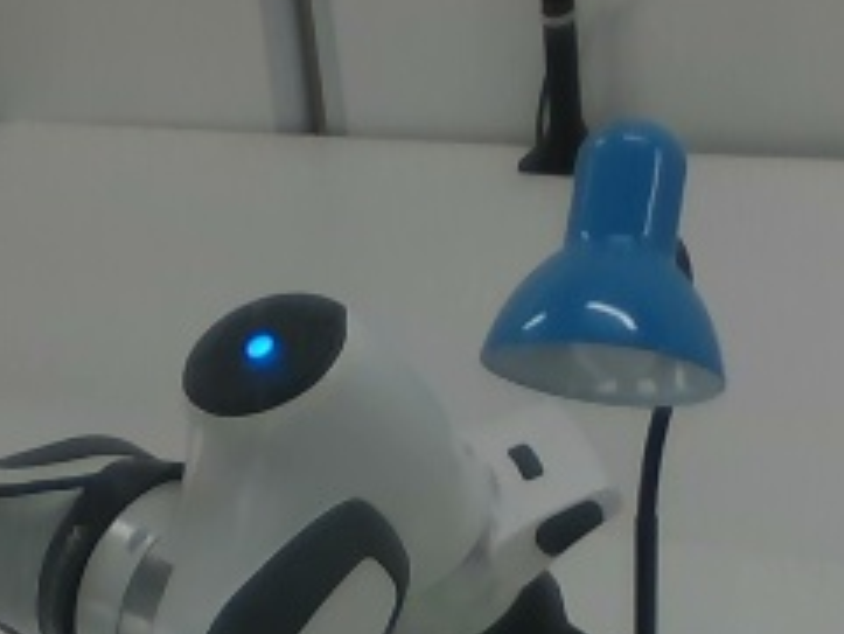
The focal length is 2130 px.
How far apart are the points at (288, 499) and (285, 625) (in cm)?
4.9
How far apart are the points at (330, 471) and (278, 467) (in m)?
0.022
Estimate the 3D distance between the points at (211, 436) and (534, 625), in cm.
21.0
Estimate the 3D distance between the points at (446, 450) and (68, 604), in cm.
16.7
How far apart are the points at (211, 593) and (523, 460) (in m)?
0.181
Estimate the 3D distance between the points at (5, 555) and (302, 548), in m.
0.132
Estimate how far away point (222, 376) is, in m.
0.825
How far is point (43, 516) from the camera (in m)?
0.878
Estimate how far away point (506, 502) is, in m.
0.915
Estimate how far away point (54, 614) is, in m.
0.875
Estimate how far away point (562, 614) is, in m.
0.982
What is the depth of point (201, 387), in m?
0.828
